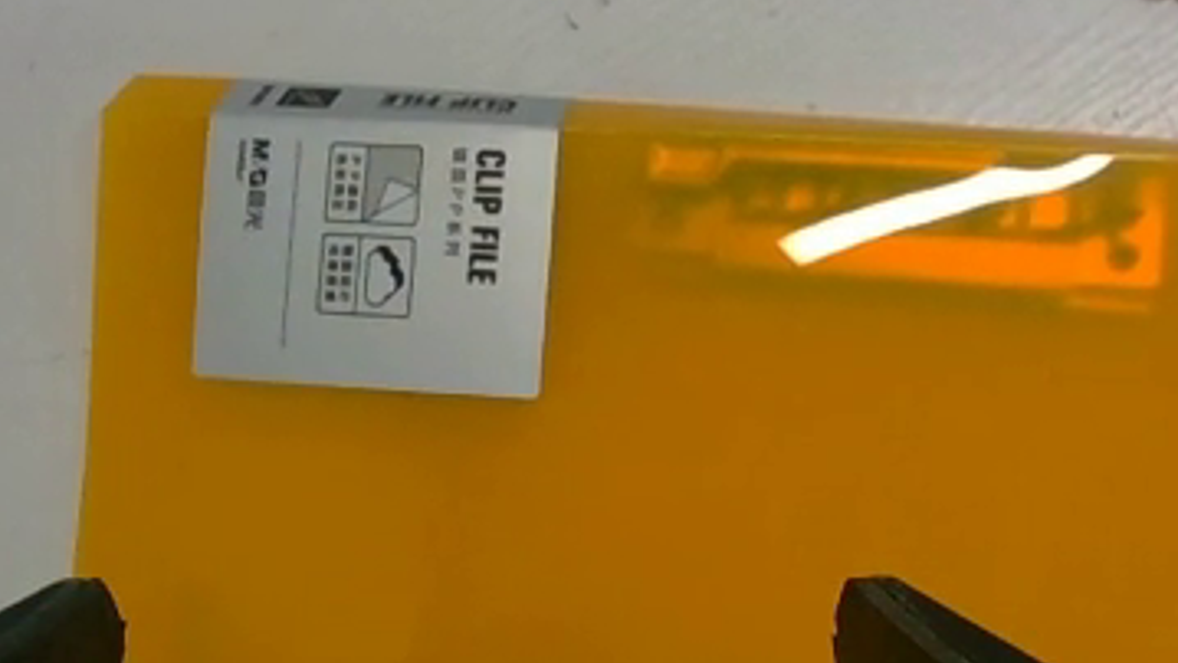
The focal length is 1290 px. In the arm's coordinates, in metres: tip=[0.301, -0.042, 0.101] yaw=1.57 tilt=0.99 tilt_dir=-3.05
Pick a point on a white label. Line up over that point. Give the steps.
White label: at (375, 224)
Where the gripper would land: (562, 597)
Offset right in the picture ≈ -0.035 m
Offset up in the picture ≈ 0.071 m
Picture right, in the arm's axes = (cos(yaw), sin(yaw)) = (cos(1.57), sin(1.57)) = (0.001, 1.000)
Picture up, in the arm's axes = (-sin(yaw), cos(yaw)) = (-1.000, 0.001)
Move = offset right * picture right + offset up * picture up = -0.035 * (0.001, 1.000) + 0.071 * (-1.000, 0.001) = (-0.071, -0.035) m
Goal = tip + move = (0.301, -0.042) + (-0.071, -0.035) = (0.230, -0.077) m
Distance to move = sqrt((-0.071)^2 + (-0.035)^2) = 0.079 m
Lined up before the move (within 0.02 m)? 0.079 >= 0.02, so no
